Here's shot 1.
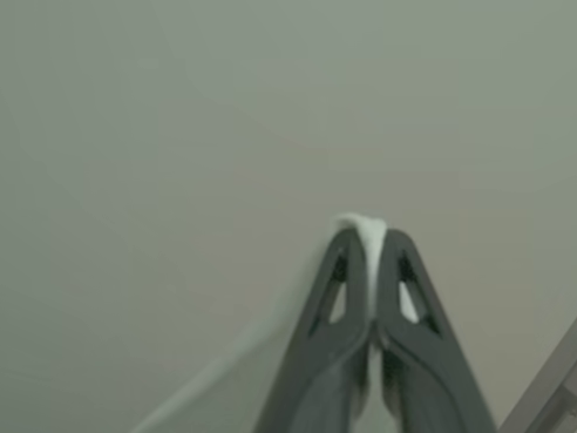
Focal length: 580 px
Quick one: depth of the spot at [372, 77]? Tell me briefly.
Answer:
Roughly 414 millimetres.
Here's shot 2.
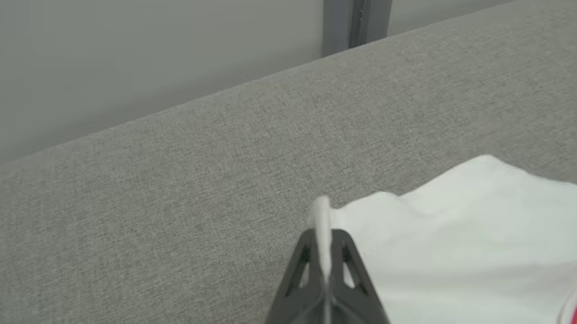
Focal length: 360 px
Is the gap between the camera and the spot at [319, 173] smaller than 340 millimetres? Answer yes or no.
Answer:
yes
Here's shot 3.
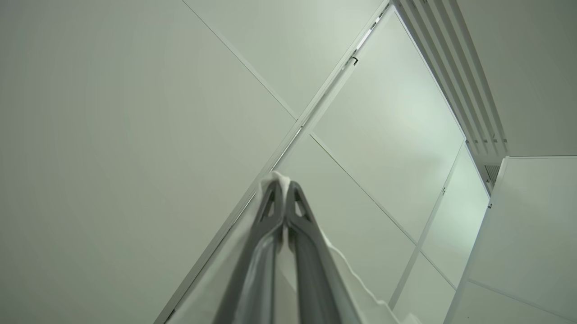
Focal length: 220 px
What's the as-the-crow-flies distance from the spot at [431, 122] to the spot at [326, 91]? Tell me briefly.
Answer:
Around 801 millimetres, point to point.
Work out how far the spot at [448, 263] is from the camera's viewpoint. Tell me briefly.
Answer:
About 1304 millimetres from the camera.
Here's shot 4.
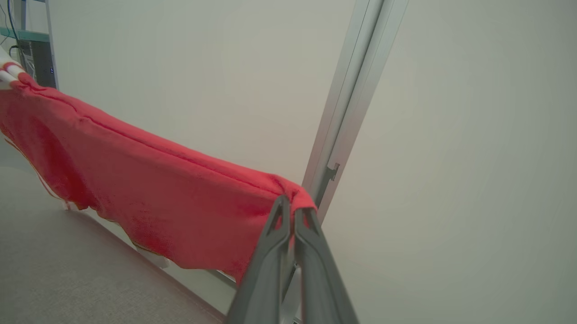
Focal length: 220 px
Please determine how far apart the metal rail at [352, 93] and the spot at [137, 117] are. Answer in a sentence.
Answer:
They're about 584 millimetres apart.
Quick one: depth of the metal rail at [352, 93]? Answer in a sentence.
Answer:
Its depth is about 358 millimetres.
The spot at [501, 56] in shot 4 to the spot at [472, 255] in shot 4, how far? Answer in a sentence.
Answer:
My estimate is 280 millimetres.
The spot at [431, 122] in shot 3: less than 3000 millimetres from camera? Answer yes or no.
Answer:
yes
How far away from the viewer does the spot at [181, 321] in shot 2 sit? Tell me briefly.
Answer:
152 millimetres.
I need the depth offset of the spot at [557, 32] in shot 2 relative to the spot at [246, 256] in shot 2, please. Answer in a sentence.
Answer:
The spot at [557, 32] in shot 2 is farther by 91 millimetres.
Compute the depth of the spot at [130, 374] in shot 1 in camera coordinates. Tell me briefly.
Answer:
497 millimetres or so.
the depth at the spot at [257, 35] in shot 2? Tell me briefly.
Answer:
Depth: 509 millimetres.
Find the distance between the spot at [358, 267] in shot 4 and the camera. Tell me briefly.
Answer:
Looks like 426 millimetres.
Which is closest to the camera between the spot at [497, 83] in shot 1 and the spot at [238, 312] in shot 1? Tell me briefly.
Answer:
The spot at [497, 83] in shot 1, I think.
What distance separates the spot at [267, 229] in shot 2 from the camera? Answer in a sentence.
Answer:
The depth is 175 millimetres.
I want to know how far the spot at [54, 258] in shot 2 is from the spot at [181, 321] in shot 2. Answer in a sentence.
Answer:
I get 70 millimetres.
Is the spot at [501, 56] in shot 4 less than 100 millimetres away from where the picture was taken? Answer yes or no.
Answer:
no
